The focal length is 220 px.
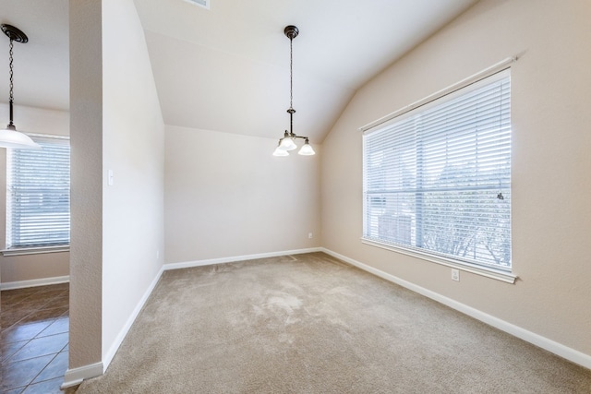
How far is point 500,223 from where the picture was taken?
208 cm

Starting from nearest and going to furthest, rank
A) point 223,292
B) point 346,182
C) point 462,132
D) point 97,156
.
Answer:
point 97,156
point 462,132
point 223,292
point 346,182

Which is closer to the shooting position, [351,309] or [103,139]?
[103,139]

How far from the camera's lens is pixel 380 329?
6.66 feet

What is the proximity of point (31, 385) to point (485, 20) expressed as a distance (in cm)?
468

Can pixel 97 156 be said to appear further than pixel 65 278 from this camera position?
No

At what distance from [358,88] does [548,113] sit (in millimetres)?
2571

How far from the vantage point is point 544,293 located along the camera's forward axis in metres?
1.76

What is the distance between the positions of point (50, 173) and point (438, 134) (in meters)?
5.42

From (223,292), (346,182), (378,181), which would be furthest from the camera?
(346,182)

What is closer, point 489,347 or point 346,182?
point 489,347

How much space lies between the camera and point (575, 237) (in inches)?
63.8

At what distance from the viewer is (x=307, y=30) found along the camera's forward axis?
8.32ft

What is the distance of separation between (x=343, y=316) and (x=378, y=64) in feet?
11.0

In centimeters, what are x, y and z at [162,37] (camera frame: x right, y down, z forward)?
(-160, -192, 263)

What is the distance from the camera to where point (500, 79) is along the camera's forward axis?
2053 millimetres

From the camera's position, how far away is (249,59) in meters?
3.04

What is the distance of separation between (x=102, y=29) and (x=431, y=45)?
10.6 feet

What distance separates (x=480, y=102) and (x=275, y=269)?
3488mm

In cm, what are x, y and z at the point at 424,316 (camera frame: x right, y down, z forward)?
(132, 123, 223)

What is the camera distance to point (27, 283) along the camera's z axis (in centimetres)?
303

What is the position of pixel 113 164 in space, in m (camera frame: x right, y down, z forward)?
(-1.42, -0.25, 1.71)

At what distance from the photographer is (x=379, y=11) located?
7.54 feet
